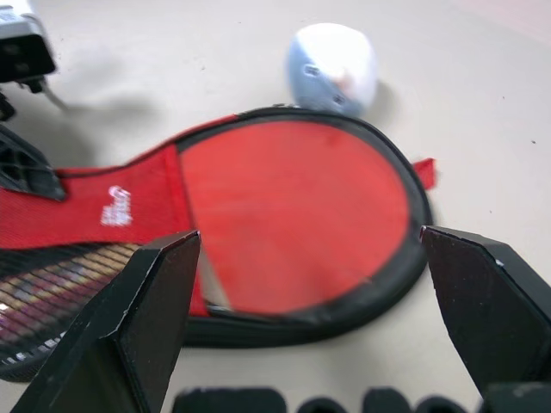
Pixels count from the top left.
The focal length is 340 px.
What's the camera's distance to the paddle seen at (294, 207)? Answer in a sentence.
The range from the camera to the paddle seen at (294, 207) is 200 mm.
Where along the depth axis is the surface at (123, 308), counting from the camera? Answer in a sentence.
From where the picture was taken, the surface at (123, 308) is about 62 mm away.
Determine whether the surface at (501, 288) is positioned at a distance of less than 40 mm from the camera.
nope
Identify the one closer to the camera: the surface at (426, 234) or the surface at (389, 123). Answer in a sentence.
Of the surface at (426, 234) and the surface at (389, 123), nearest the camera position is the surface at (426, 234).
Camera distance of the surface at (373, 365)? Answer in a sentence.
The camera is separated from the surface at (373, 365) by 154 mm.
